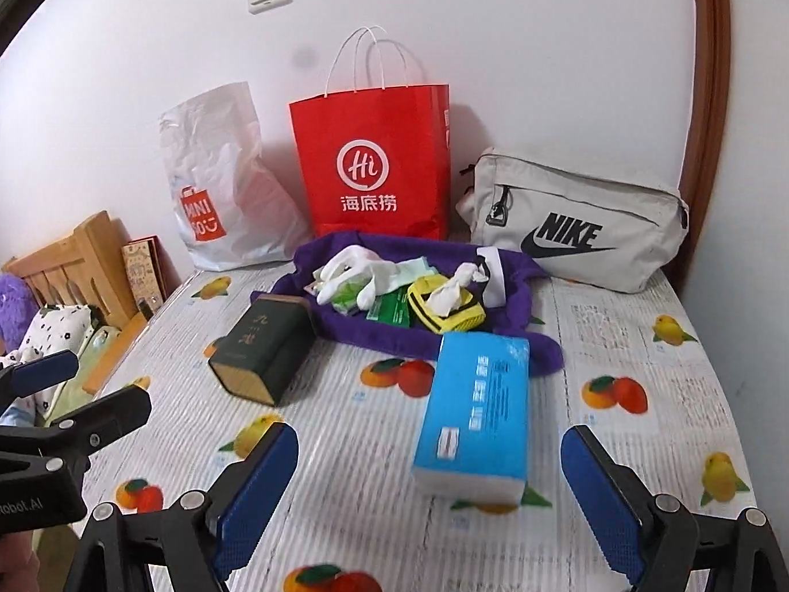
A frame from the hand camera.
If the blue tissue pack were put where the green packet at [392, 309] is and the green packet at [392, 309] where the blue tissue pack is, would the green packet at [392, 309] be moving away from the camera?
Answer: no
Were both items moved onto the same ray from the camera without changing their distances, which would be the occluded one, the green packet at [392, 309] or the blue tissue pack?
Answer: the green packet
